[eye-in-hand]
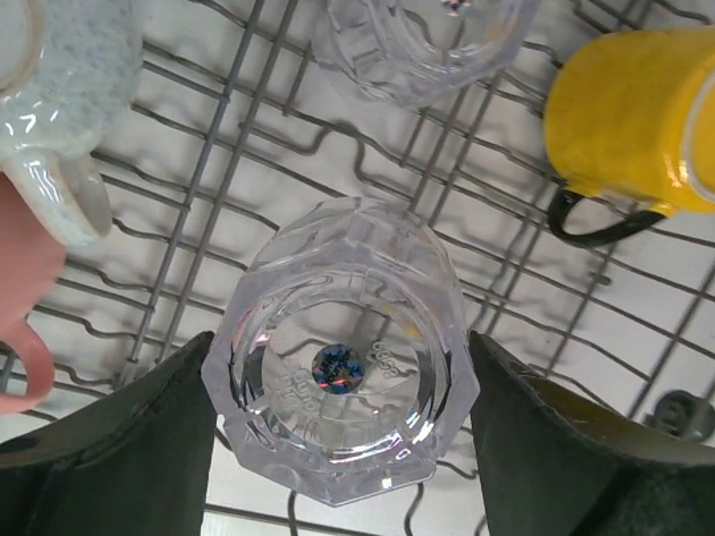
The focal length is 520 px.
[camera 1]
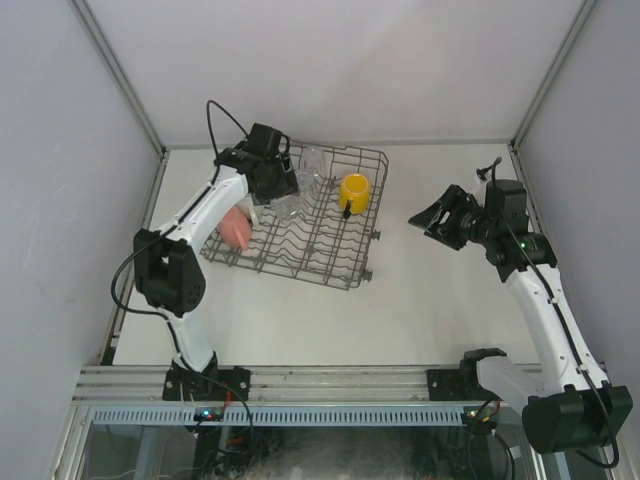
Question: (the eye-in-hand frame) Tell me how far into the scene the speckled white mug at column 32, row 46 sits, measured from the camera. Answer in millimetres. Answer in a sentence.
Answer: The camera sees the speckled white mug at column 32, row 46 at a depth of 158 mm.

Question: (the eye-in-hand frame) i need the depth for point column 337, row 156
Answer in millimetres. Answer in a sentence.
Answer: Along the camera's viewing axis, point column 337, row 156 is 285 mm out.

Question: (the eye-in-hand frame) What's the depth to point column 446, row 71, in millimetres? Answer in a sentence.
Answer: Along the camera's viewing axis, point column 446, row 71 is 192 mm out.

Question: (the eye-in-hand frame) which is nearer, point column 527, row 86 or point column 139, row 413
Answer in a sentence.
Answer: Between point column 527, row 86 and point column 139, row 413, the one more in the foreground is point column 139, row 413.

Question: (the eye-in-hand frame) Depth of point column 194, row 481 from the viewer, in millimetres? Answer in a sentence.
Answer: The camera sees point column 194, row 481 at a depth of 116 mm.

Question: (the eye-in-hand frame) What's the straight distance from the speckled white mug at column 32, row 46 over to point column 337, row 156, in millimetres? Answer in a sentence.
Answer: A string stretched from the speckled white mug at column 32, row 46 to point column 337, row 156 would measure 155 mm.

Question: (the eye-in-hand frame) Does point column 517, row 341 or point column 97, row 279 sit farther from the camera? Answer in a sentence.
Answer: Between point column 517, row 341 and point column 97, row 279, the object deeper in the scene is point column 517, row 341.

